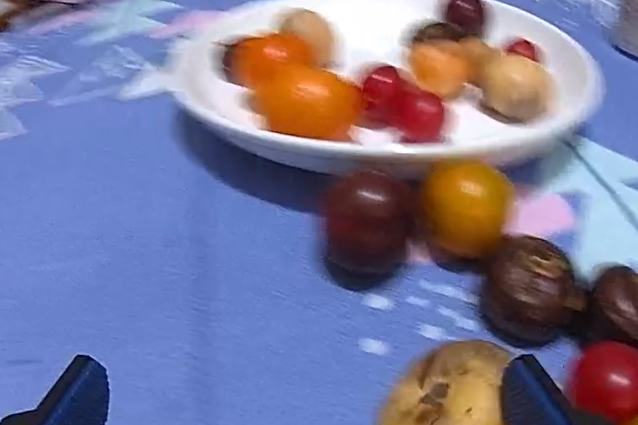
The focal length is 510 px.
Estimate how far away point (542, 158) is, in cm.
25.0
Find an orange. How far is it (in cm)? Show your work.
Location: (466, 206)
Edge pixels: (468, 162), (468, 258)
Span in pixels = 258 - 162 = 96 px
True span ≈ 3.7 cm
Depth = focal length * true span / span in pixels = 510 * 3.7 / 96 = 19.7 cm
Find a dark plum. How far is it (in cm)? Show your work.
Location: (366, 220)
Edge pixels: (321, 227), (416, 227)
Span in pixels = 416 - 321 = 95 px
True span ≈ 3.5 cm
Depth = focal length * true span / span in pixels = 510 * 3.5 / 95 = 18.8 cm
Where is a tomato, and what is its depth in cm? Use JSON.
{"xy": [610, 382], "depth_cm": 12.6}
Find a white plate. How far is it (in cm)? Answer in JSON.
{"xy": [577, 74], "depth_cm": 26.6}
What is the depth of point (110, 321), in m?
0.192
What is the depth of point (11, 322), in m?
0.194
